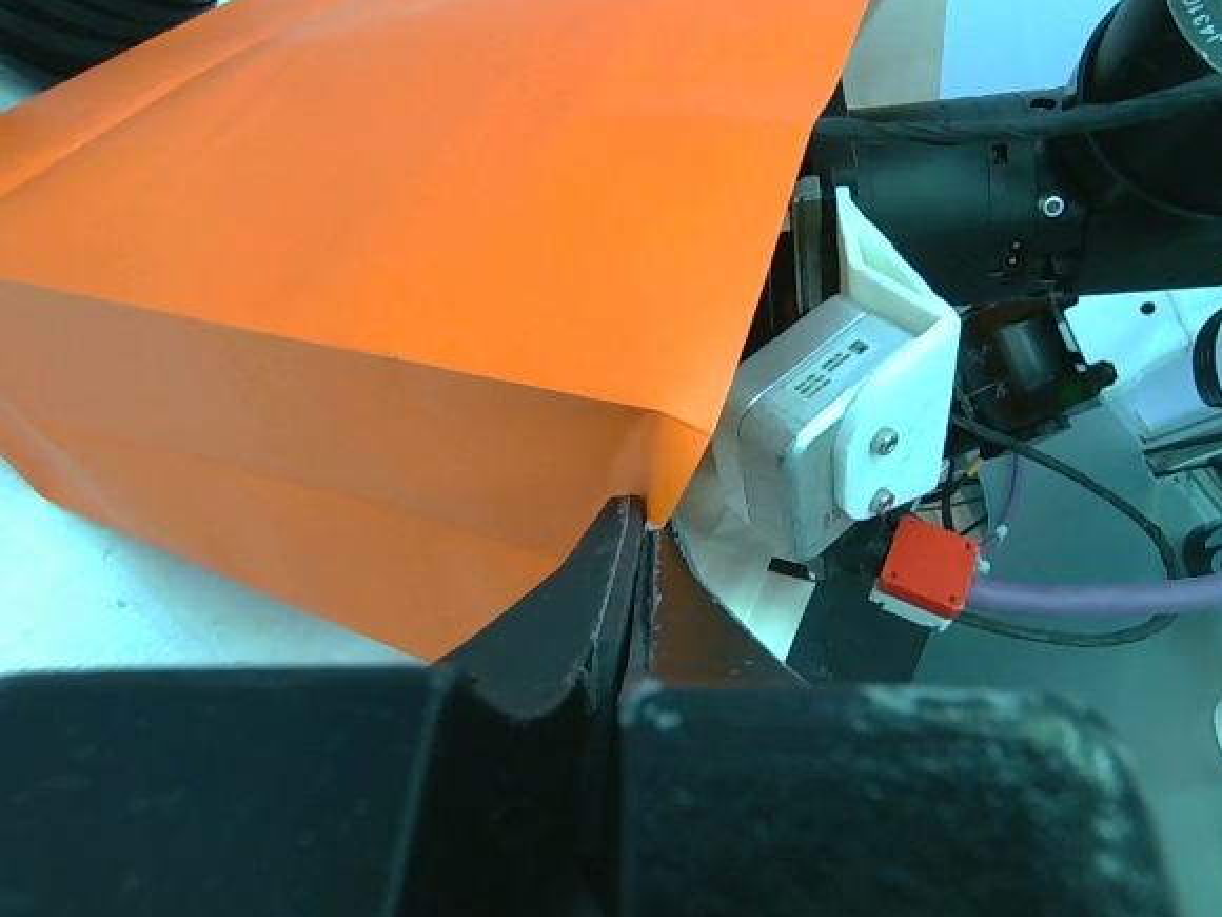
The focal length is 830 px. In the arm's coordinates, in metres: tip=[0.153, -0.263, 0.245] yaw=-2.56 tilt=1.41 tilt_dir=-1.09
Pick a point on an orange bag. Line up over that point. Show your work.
Orange bag: pixel (386, 260)
Spot straight below the gripper: (339, 705)
Gap right in the picture: about -0.050 m (measured parallel to the ground, though from here the point appears right of the landing spot)
Gap up in the picture: about 0.051 m
Picture right, in the arm's axes = (cos(yaw), sin(yaw)) = (cos(-2.56), sin(-2.56)) = (-0.836, -0.549)
Picture up, in the arm's axes = (-sin(yaw), cos(yaw)) = (0.549, -0.836)
Move = gap right * picture right + gap up * picture up = -0.050 * (-0.836, -0.549) + 0.051 * (0.549, -0.836) = (0.070, -0.015) m
Goal = tip + move = (0.153, -0.263) + (0.070, -0.015) = (0.223, -0.278) m
Length of the move = sqrt(0.070^2 + (-0.015)^2) = 0.072 m
Lined up before the move (within 0.02 m)? 0.072 >= 0.02, so no
